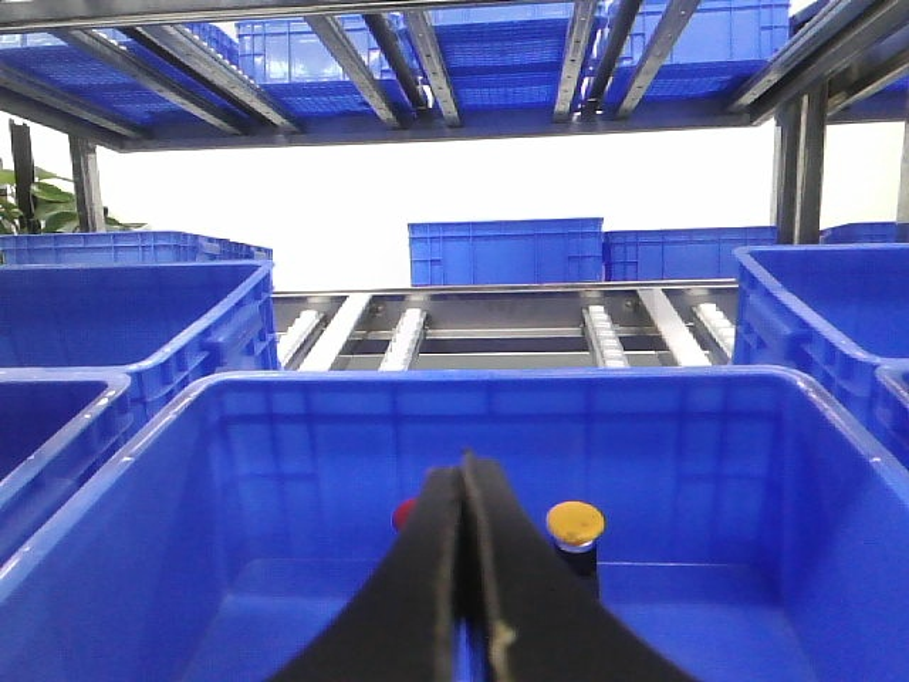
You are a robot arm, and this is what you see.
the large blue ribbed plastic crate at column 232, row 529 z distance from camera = 0.54 m
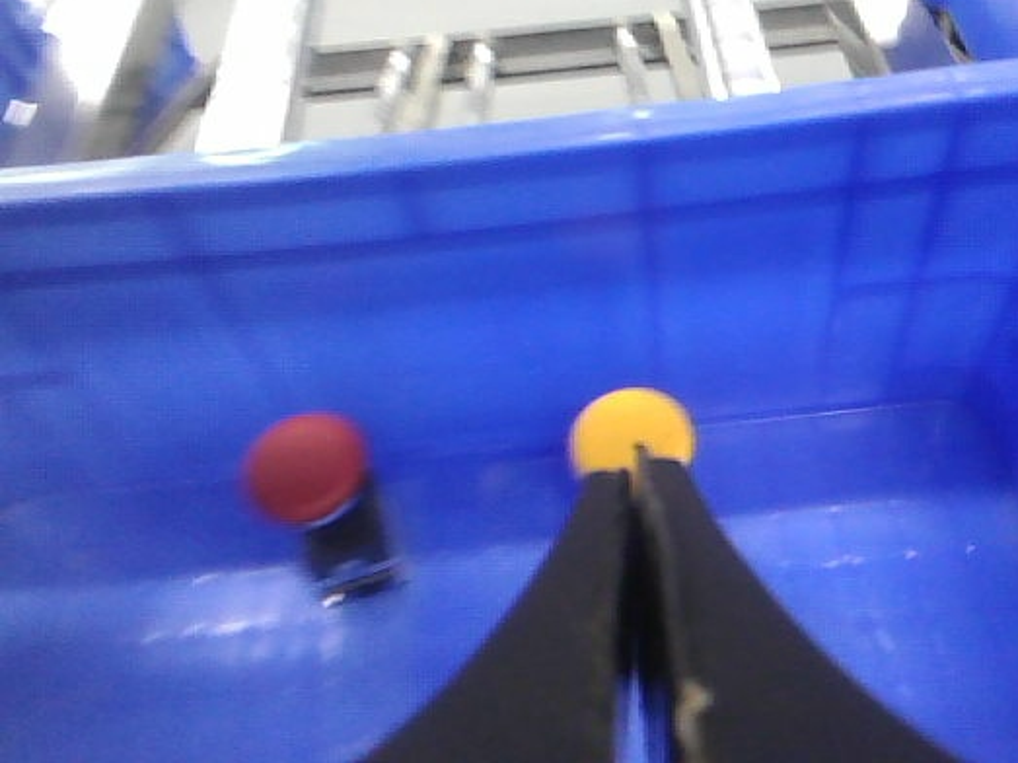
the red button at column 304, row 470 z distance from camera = 0.31 m
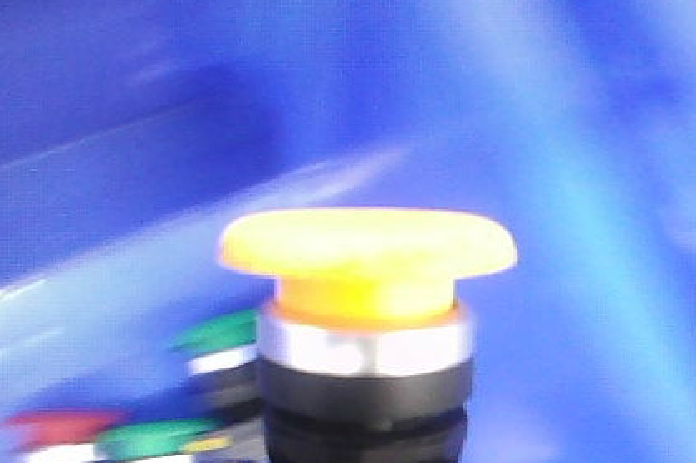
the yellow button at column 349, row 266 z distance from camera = 0.10 m
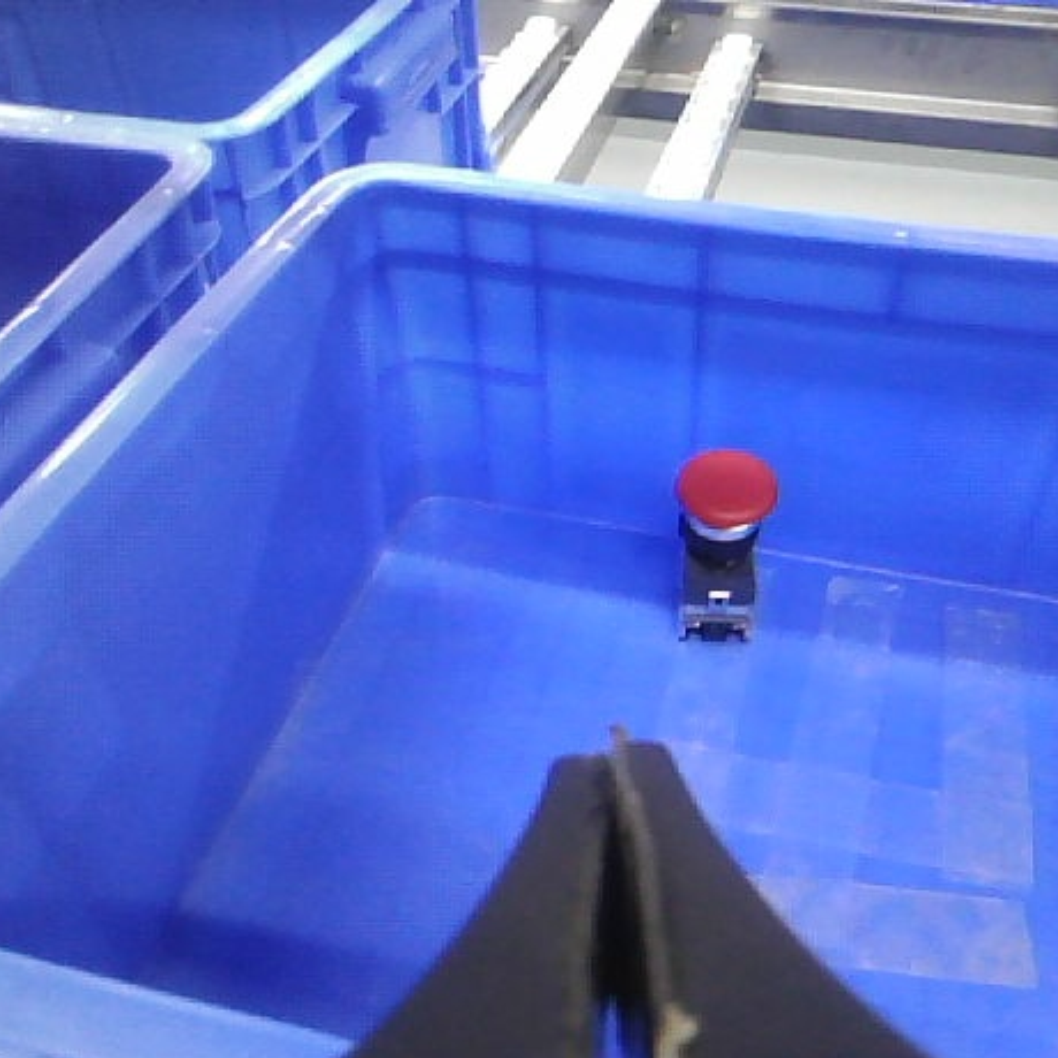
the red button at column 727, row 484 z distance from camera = 0.42 m
